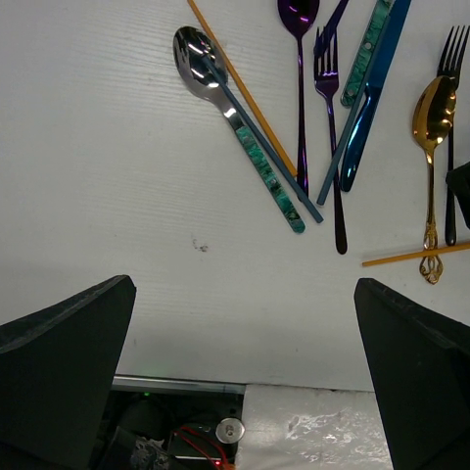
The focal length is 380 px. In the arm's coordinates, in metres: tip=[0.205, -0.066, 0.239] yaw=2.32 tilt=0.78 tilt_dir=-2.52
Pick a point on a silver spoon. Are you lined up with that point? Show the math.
Silver spoon: pixel (198, 64)
Spot straight below the gripper: (223, 233)
Error right in the image ≈ -0.022 m
Error up in the image ≈ 0.150 m
Image right, in the arm's axes = (cos(yaw), sin(yaw)) = (cos(2.32), sin(2.32)) = (-0.681, 0.732)
Image up, in the arm's axes = (-sin(yaw), cos(yaw)) = (-0.732, -0.681)
Move = error right × image right + error up × image up = -0.022 × (-0.681, 0.732) + 0.150 × (-0.732, -0.681) = (-0.095, -0.118) m
Goal = tip + move = (0.205, -0.066) + (-0.095, -0.118) = (0.110, -0.184) m
Length of the move = √((-0.095)² + (-0.118)²) = 0.151 m
Lined up (within 0.02 m)? 0.151 ≥ 0.02, so no
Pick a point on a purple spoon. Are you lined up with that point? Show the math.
Purple spoon: pixel (298, 15)
Spot straight below the gripper: (223, 233)
Error right in the image ≈ 0.066 m
Error up in the image ≈ 0.196 m
Image right, in the arm's axes = (cos(yaw), sin(yaw)) = (cos(2.32), sin(2.32)) = (-0.681, 0.732)
Image up, in the arm's axes = (-sin(yaw), cos(yaw)) = (-0.732, -0.681)
Move = error right × image right + error up × image up = 0.066 × (-0.681, 0.732) + 0.196 × (-0.732, -0.681) = (-0.188, -0.085) m
Goal = tip + move = (0.205, -0.066) + (-0.188, -0.085) = (0.017, -0.151) m
Length of the move = √((-0.188)² + (-0.085)²) = 0.206 m
Lined up (within 0.02 m)? 0.206 ≥ 0.02, so no
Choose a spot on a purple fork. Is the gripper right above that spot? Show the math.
Purple fork: pixel (327, 59)
Spot straight below the gripper: (223, 233)
Error right in the image ≈ 0.099 m
Error up in the image ≈ 0.165 m
Image right, in the arm's axes = (cos(yaw), sin(yaw)) = (cos(2.32), sin(2.32)) = (-0.681, 0.732)
Image up, in the arm's axes = (-sin(yaw), cos(yaw)) = (-0.732, -0.681)
Move = error right × image right + error up × image up = 0.099 × (-0.681, 0.732) + 0.165 × (-0.732, -0.681) = (-0.188, -0.040) m
Goal = tip + move = (0.205, -0.066) + (-0.188, -0.040) = (0.017, -0.106) m
Length of the move = √((-0.188)² + (-0.040)²) = 0.192 m
Lined up (within 0.02 m)? 0.192 ≥ 0.02, so no
